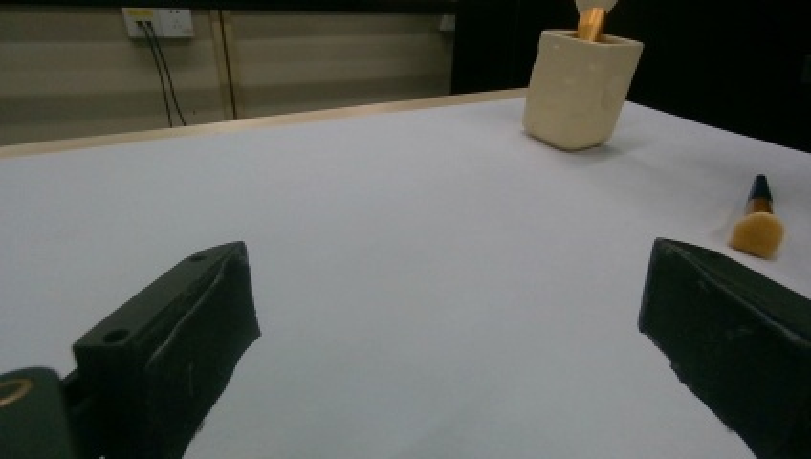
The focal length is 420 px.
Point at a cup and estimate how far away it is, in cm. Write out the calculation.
Position in the image: (582, 90)
Opposite edges: (566, 150), (591, 42)
Span in the image = sqrt((591 - 566)^2 + (150 - 42)^2) = 111 px
Physical span ≈ 10.5 cm
Distance = focal length * physical span / span in the image = 420 * 10.5 / 111 = 39.7 cm
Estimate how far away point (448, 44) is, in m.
1.793
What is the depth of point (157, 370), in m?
0.060
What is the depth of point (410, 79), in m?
1.770
